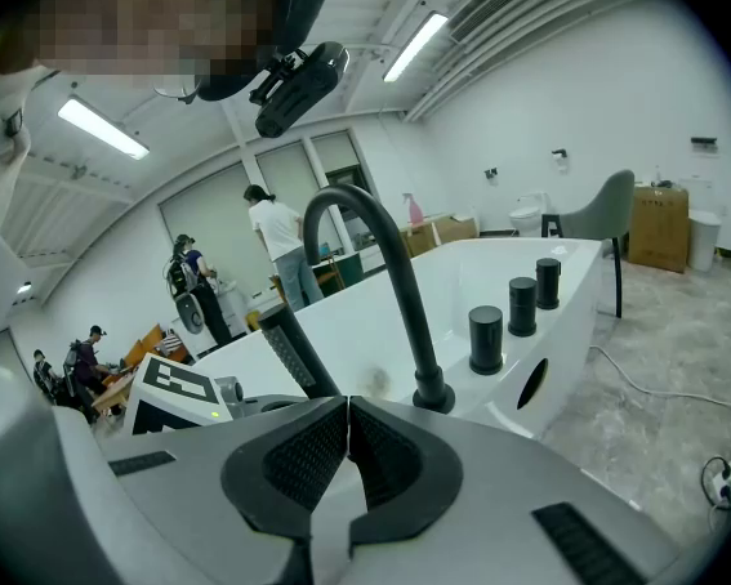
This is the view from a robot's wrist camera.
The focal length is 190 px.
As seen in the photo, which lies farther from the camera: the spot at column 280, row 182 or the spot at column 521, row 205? the spot at column 280, row 182
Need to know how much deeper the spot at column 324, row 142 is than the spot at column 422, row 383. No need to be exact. 2.5 m
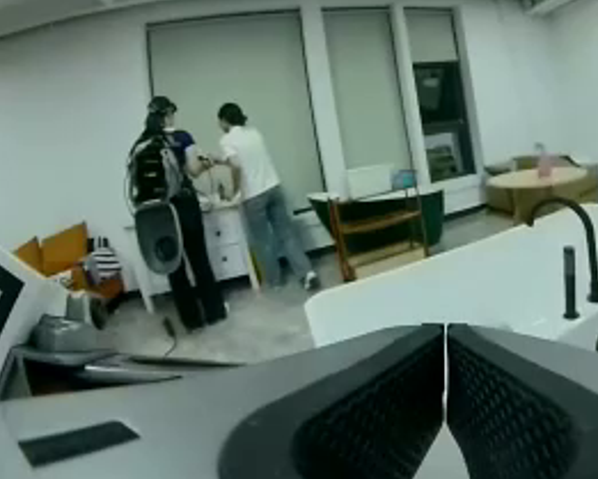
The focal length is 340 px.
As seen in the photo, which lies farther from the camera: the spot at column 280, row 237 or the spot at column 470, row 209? the spot at column 470, row 209
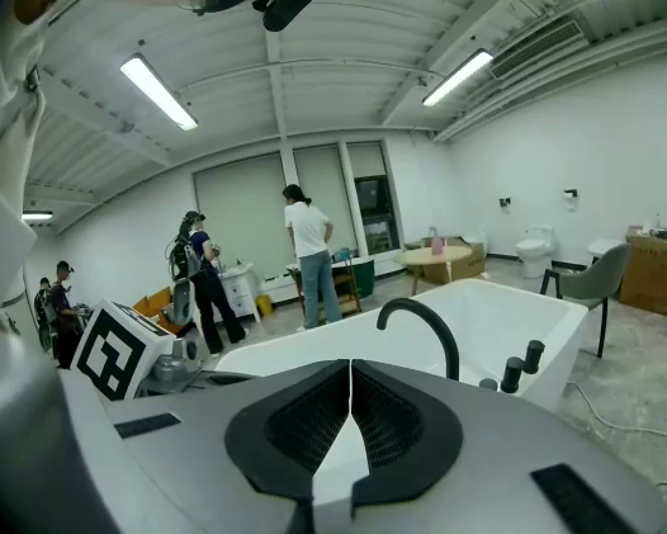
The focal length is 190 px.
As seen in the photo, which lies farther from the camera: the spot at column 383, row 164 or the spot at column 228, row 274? the spot at column 383, row 164
